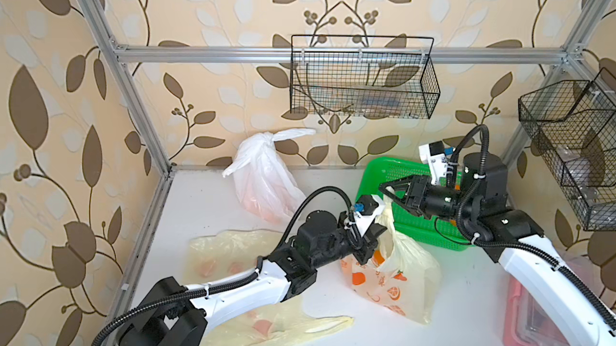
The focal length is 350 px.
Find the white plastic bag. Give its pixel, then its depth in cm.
(268, 190), 100.2 cm
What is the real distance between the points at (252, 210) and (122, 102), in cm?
48.8
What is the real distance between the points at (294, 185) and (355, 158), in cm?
30.5
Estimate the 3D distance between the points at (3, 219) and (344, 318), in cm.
72.8
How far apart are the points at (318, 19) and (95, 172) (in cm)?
68.0
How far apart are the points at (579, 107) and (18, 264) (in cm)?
127.4
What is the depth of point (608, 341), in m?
0.417
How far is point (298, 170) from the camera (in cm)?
123.4
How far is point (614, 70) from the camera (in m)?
0.791
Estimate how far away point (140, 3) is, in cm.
85.7
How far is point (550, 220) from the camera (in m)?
1.012
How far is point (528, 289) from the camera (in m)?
0.513
